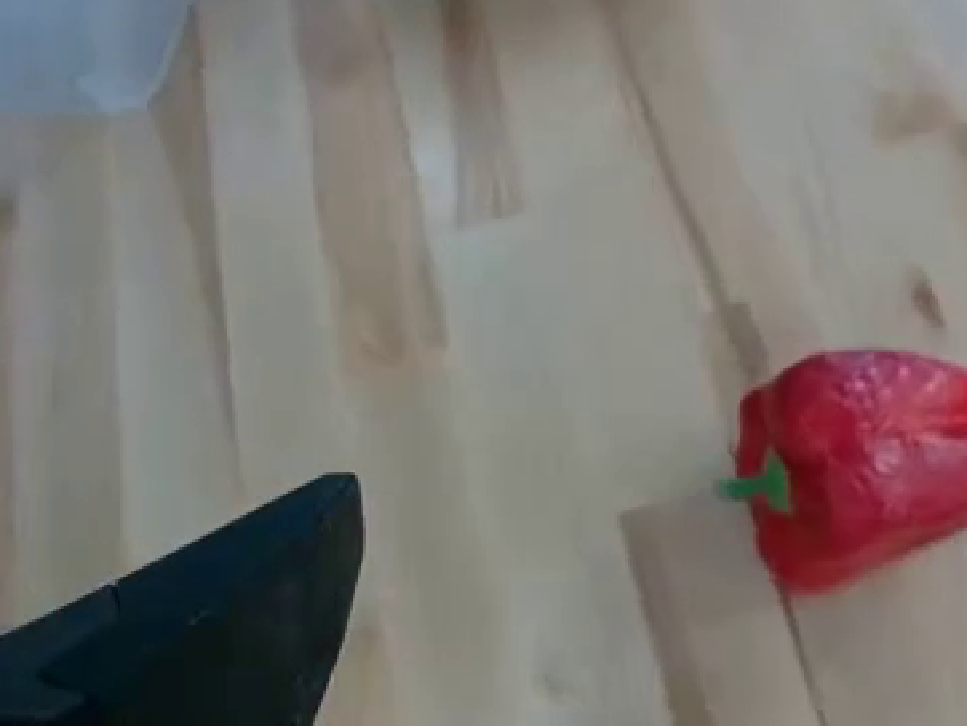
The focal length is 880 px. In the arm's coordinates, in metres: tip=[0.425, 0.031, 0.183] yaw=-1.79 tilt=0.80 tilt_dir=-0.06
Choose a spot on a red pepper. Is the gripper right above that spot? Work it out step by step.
Red pepper: pixel (869, 447)
Going straight down, the gripper lands at: (738, 681)
Offset right in the image ~ 0.042 m
Offset up in the image ~ 0.055 m
Image right, in the arm's axes = (cos(yaw), sin(yaw)) = (cos(-1.79), sin(-1.79)) = (-0.217, -0.976)
Image up, in the arm's axes = (-sin(yaw), cos(yaw)) = (0.976, -0.217)
Move = offset right * image right + offset up * image up = 0.042 * (-0.217, -0.976) + 0.055 * (0.976, -0.217) = (0.045, -0.053) m
Target = tip + move = (0.425, 0.031) + (0.045, -0.053) = (0.470, -0.022) m
Distance to move = sqrt(0.045**2 + (-0.053)**2) = 0.070 m
Lined up (within 0.02 m)? 0.070 >= 0.02, so no
